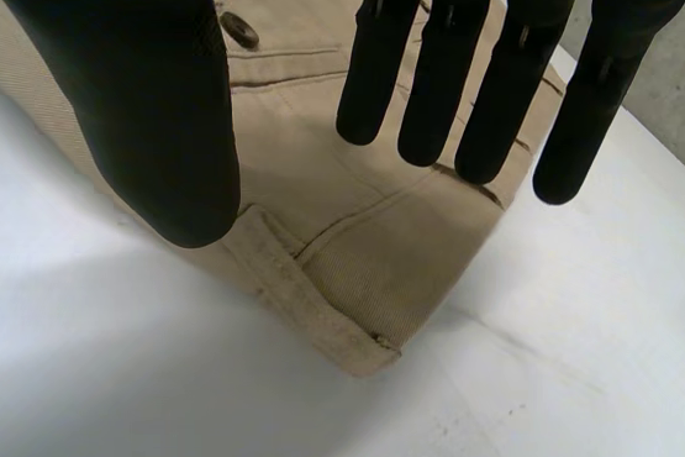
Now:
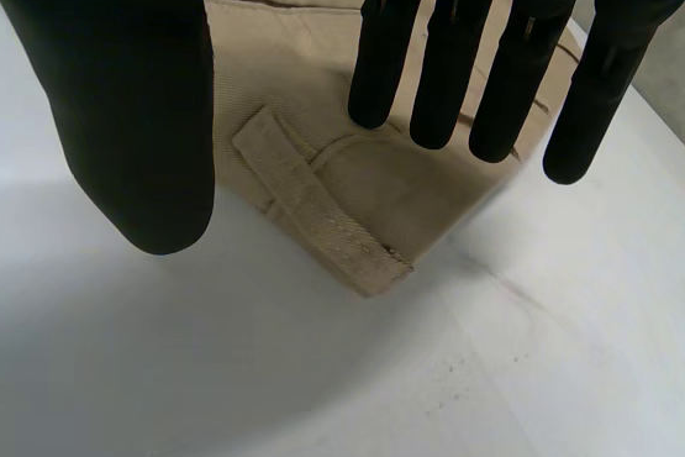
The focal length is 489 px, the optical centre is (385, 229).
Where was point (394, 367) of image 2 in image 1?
[388, 437]
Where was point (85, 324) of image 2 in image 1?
[83, 435]
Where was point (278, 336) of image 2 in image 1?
[271, 422]
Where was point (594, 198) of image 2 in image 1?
[582, 227]
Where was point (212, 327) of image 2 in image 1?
[207, 422]
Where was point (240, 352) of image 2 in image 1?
[235, 444]
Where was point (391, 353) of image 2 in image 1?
[385, 424]
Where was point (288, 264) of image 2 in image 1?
[278, 346]
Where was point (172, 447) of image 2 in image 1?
out of view
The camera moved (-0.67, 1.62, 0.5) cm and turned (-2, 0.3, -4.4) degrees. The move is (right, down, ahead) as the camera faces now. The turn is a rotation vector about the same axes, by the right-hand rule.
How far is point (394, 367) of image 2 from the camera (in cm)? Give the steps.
In image 1: (388, 437)
Lens distortion: small
Without the rotation = (388, 437) rotated by (2, -0.3, 4.4) degrees = (370, 417)
Parallax in y = 417 - 367 = 50 px
Pixels from centre = 417 - 229 = 188 px
Depth = (focal length · move down - pixels from centre · move ahead) / parallax = (489 · 1.62 - 188 · 0.5) / 50 = (792.18 - 94) / 50 = 698.18 / 50 = 14.0 cm
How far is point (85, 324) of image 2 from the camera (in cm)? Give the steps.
In image 1: (83, 435)
Lens distortion: small
Without the rotation = (83, 435) rotated by (2, -0.3, 4.4) degrees = (69, 392)
Parallax in y = 392 - 324 = 68 px
Pixels from centre = 392 - 229 = 163 px
Depth = (focal length · move down - pixels from centre · move ahead) / parallax = (489 · 1.62 - 163 · 0.5) / 68 = (792.18 - 81.5) / 68 = 710.68 / 68 = 10.5 cm
